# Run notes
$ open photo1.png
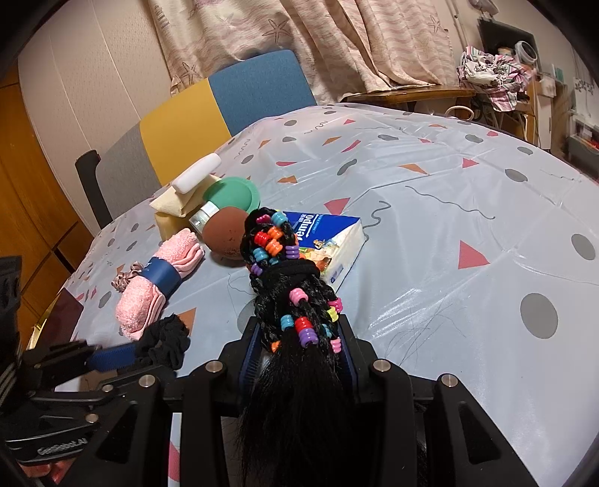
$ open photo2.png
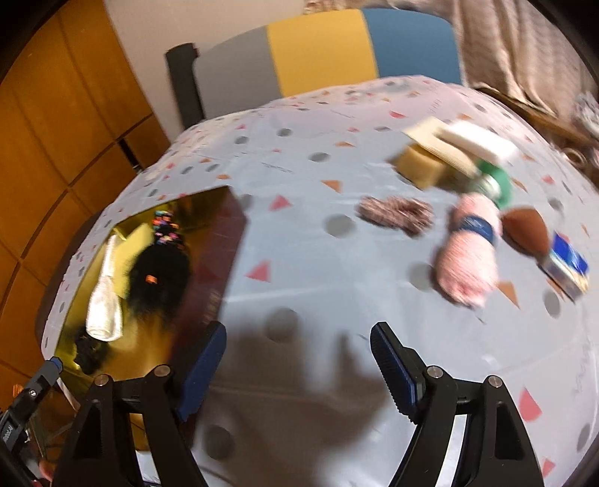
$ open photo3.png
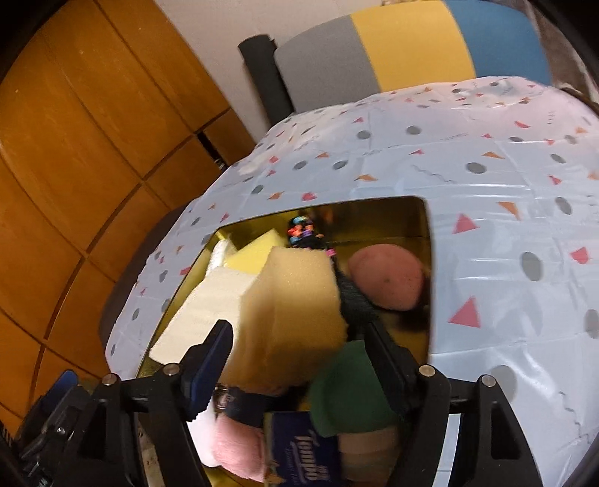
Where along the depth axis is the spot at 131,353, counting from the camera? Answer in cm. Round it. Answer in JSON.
{"result_cm": 33}
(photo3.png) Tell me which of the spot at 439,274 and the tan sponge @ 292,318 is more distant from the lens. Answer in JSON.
{"result": "spot at 439,274"}
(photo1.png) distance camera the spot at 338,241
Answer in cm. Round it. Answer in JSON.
{"result_cm": 14}
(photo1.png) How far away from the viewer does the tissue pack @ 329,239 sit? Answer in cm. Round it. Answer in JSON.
{"result_cm": 14}
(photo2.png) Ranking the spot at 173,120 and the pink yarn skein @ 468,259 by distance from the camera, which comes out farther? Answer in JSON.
{"result": "spot at 173,120"}
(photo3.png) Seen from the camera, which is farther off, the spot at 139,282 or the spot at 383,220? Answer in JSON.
{"result": "spot at 139,282"}
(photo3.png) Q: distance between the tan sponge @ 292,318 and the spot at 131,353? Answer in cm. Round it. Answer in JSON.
{"result_cm": 42}
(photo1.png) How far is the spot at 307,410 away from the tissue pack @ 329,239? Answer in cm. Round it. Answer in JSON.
{"result_cm": 10}
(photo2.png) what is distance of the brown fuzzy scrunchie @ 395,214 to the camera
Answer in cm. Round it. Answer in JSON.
{"result_cm": 22}
